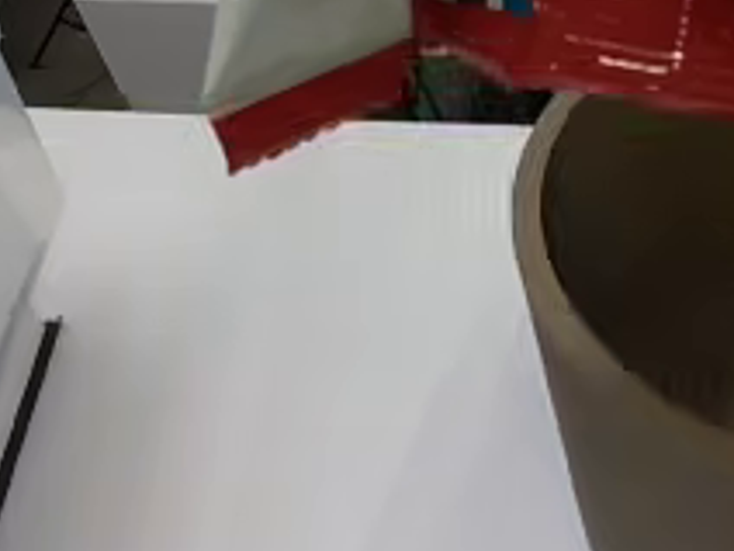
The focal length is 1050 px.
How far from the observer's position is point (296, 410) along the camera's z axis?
475 millimetres

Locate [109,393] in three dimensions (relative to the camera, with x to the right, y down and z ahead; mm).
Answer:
(-123, 56, 511)

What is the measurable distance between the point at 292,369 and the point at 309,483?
0.214 feet

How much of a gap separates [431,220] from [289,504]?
17.1 cm

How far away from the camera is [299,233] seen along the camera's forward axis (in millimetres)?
558

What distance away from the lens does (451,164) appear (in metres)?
0.566

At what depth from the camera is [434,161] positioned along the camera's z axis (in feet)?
1.876

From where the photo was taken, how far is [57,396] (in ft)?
1.698

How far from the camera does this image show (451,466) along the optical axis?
1.422ft

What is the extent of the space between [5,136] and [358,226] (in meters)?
0.176

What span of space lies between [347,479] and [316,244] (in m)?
0.148

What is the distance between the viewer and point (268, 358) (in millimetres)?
501

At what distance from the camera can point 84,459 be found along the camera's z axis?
0.487 meters

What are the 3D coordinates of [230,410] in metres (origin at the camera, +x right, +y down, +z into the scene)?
(-0.062, 0.061, 0.485)

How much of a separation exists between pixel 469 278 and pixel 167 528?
0.579ft

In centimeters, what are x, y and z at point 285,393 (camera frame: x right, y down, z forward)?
(-3.7, 5.4, 48.4)

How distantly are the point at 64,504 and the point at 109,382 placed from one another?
6.6 centimetres

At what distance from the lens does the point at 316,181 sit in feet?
1.917
